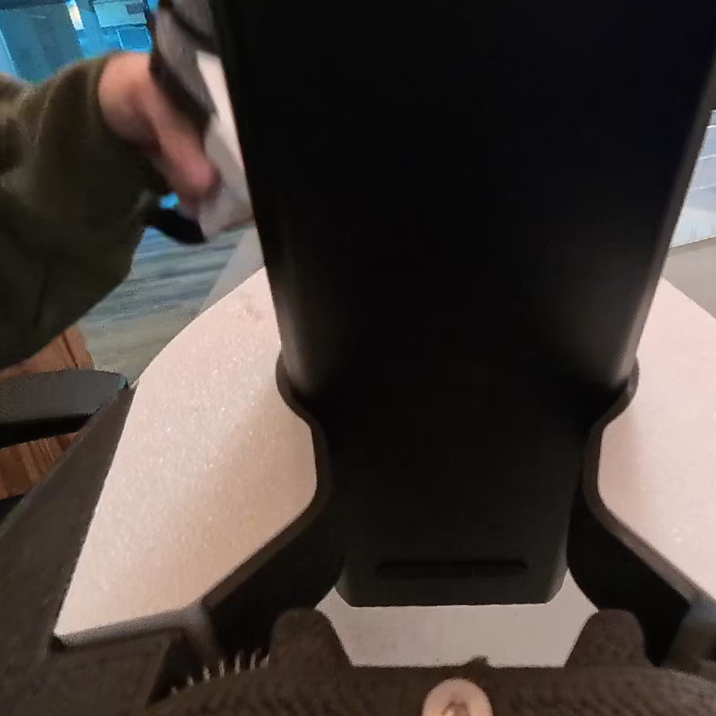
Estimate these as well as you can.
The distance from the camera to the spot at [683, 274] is 429mm.
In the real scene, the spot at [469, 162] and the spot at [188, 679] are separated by 60mm, point to point.
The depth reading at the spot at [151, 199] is 349mm.
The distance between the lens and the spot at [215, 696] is 58mm.
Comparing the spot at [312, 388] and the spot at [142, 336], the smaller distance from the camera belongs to the spot at [312, 388].
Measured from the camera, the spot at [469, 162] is 60mm away.
